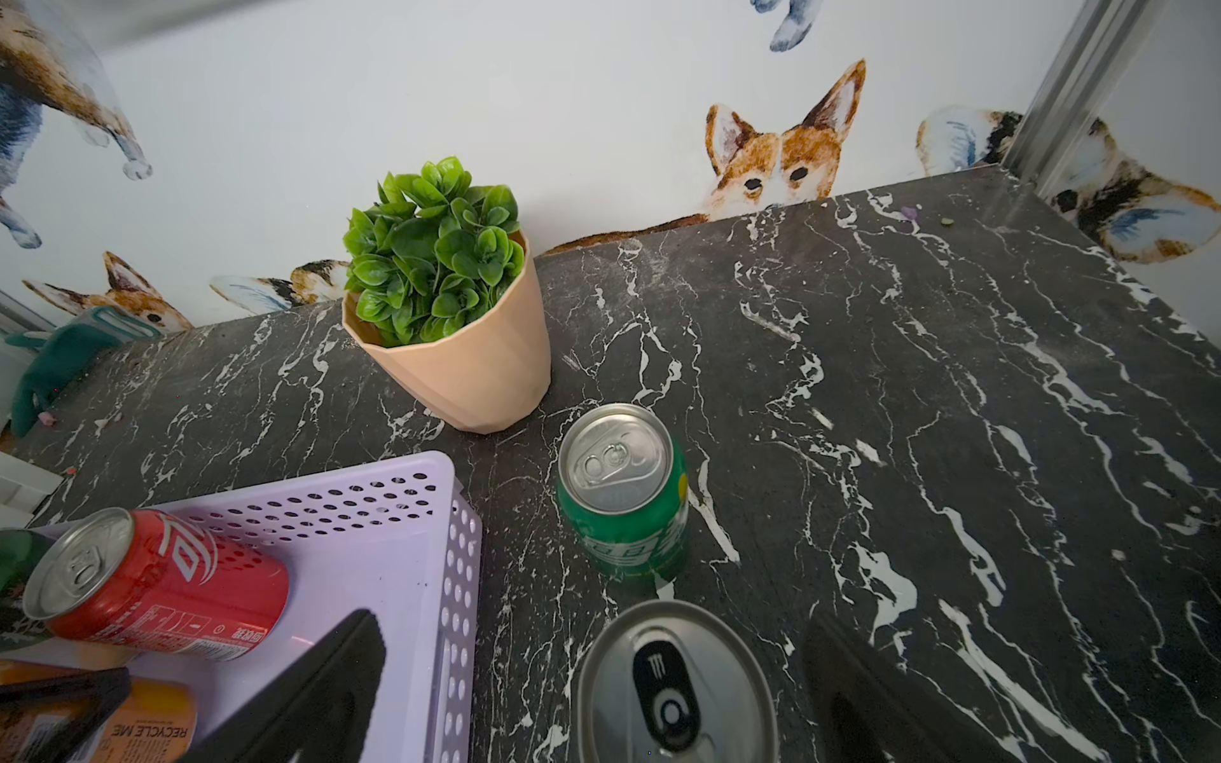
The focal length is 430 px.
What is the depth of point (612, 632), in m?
0.13
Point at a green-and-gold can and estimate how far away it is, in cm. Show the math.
Location: (620, 488)
Endpoints: (557, 490), (687, 492)
Size in the image = sqrt((687 - 557)**2 + (492 - 490)**2) = 130 px
Real size ~ 6.0 cm
Depth = focal length * real size / size in the image = 430 * 6.0 / 130 = 19.8 cm
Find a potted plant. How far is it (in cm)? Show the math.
Location: (442, 303)
Endpoints: (344, 325), (537, 278)
Size in the image = sqrt((537 - 344)**2 + (325 - 278)**2) = 199 px
Real size ~ 13.4 cm
Depth = focal length * real size / size in the image = 430 * 13.4 / 199 = 29.0 cm
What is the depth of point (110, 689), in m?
0.23
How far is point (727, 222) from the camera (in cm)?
46.2
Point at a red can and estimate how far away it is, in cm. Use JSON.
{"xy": [137, 581], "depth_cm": 23.0}
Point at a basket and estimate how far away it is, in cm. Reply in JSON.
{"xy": [375, 531], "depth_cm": 32.3}
